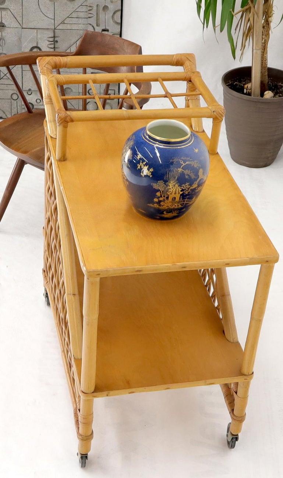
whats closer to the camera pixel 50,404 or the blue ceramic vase the blue ceramic vase
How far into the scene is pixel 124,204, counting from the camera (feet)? 5.8 ft
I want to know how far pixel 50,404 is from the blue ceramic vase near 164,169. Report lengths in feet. 2.5 ft
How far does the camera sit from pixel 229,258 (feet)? 5.4 ft
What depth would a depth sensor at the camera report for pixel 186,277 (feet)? 7.0 ft
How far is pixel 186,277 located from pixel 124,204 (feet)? 1.4 ft
